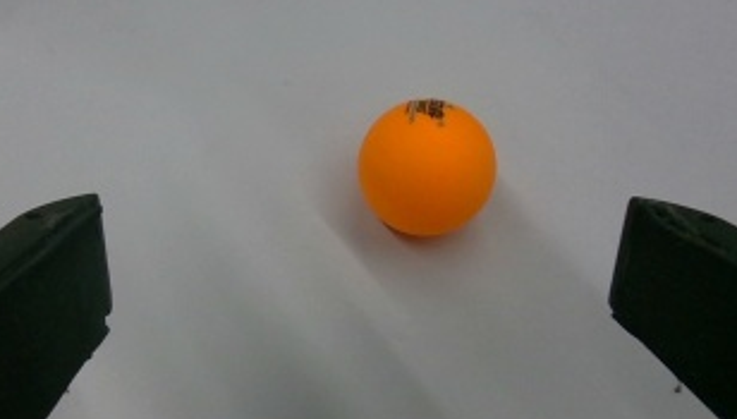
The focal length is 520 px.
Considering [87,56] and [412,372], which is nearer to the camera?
[412,372]

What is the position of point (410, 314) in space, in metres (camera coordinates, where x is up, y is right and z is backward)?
(-0.030, 0.012, -0.154)

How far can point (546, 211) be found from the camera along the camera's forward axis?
6.91 inches

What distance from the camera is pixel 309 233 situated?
0.161 metres

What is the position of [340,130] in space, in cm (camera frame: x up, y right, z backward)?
(2.8, -1.0, -18.0)

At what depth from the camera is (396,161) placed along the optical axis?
14.1 centimetres

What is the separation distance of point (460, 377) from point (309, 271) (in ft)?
0.168

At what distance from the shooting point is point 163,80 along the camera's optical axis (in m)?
0.181

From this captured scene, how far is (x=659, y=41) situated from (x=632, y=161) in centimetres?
6.5

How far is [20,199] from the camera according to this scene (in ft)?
0.503

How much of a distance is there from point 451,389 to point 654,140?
119 millimetres

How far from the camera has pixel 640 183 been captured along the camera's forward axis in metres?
0.185

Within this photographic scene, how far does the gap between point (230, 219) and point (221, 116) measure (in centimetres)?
4.0

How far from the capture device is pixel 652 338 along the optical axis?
0.088 metres

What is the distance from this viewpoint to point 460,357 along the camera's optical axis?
15.1 centimetres

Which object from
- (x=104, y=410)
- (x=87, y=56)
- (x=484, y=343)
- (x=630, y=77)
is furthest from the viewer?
(x=630, y=77)

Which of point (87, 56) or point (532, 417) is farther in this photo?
point (87, 56)

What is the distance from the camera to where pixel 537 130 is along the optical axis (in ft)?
0.624

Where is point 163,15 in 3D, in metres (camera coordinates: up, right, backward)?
(0.077, -0.081, -0.195)

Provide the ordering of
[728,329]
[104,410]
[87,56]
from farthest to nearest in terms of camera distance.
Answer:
1. [87,56]
2. [104,410]
3. [728,329]

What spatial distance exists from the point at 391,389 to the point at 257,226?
0.201 feet

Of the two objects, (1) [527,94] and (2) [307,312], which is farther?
(1) [527,94]
